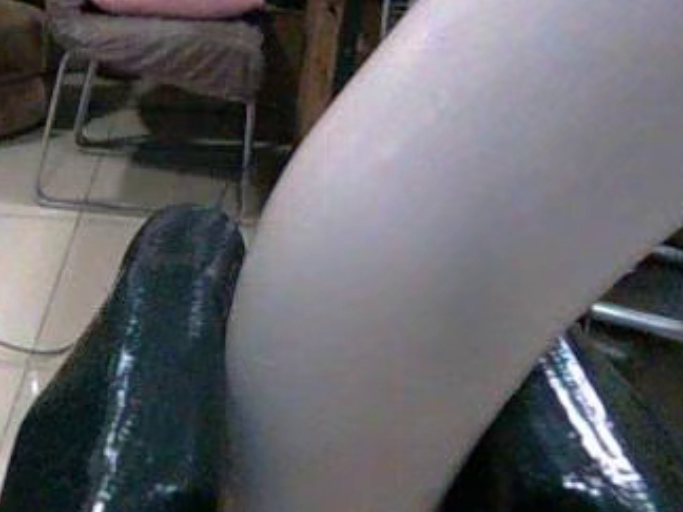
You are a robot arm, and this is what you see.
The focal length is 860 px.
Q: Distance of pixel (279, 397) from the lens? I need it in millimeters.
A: 66
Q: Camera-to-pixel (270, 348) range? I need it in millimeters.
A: 65
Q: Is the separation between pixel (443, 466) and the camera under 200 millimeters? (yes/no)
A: Yes.
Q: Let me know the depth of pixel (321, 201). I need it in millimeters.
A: 62
